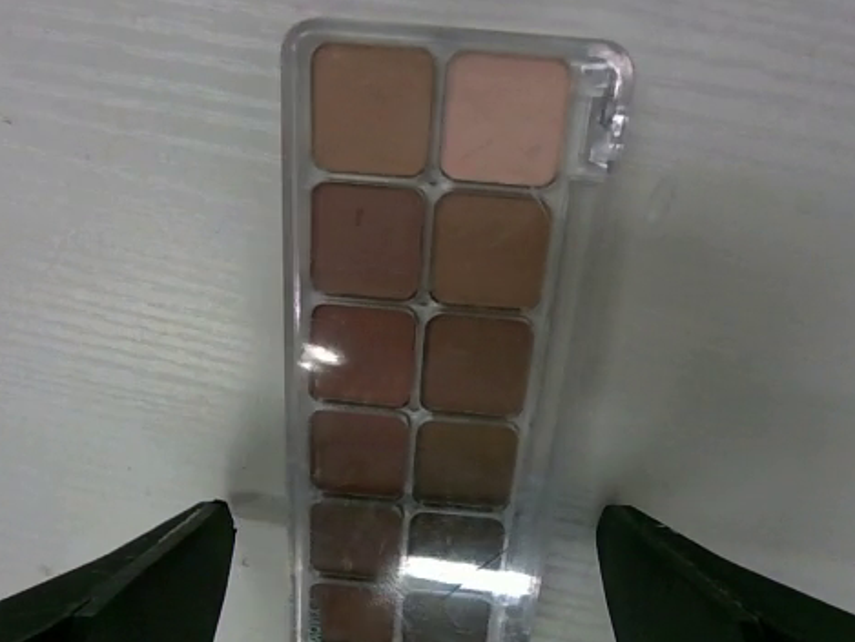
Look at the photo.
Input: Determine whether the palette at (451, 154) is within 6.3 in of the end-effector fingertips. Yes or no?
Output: Yes.
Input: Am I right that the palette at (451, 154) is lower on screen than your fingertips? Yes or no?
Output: No.
